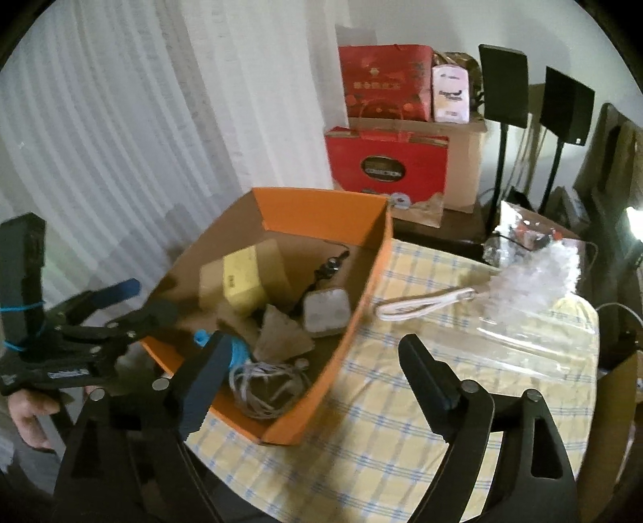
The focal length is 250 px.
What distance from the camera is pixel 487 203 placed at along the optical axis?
0.874 meters

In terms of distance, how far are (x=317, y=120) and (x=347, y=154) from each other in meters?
0.155

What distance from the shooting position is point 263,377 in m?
0.267

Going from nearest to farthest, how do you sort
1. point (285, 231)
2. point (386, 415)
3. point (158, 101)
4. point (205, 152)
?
1. point (386, 415)
2. point (158, 101)
3. point (205, 152)
4. point (285, 231)

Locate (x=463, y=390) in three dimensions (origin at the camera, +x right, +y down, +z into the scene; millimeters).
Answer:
(50, 42, 65)

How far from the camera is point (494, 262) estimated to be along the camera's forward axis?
430 millimetres

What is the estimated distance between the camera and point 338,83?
1.668 ft

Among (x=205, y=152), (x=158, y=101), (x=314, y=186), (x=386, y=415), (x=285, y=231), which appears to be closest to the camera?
(x=386, y=415)

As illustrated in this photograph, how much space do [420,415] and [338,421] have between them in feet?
0.283

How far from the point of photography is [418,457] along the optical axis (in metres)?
0.175

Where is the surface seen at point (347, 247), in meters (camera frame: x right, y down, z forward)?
(0.049, -0.029, 0.378)

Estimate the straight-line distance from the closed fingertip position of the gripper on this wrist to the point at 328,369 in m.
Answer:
0.074

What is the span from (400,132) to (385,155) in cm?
8.2

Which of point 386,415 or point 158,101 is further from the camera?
point 158,101

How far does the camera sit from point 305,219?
15.36 inches

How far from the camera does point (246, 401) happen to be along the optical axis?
21.0 centimetres

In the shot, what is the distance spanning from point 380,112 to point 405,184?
0.654 feet

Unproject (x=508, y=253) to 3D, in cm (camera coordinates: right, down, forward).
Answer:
(45.9, -3.1, 45.2)

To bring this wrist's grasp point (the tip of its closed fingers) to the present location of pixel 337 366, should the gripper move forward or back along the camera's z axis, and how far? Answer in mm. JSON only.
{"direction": "forward", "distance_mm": 100}

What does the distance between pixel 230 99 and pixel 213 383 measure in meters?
0.366

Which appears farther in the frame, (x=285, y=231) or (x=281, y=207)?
(x=285, y=231)

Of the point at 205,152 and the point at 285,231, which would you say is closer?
the point at 205,152

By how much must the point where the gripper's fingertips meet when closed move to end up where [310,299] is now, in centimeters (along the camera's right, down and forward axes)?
(-0.7, 0.6, 18.4)

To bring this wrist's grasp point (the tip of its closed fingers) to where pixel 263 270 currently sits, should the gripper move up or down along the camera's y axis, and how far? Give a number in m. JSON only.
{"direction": "up", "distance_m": 0.032}

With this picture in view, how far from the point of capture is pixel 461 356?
0.235 m

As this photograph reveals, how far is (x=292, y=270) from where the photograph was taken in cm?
37.3

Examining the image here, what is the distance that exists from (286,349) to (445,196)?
623 mm
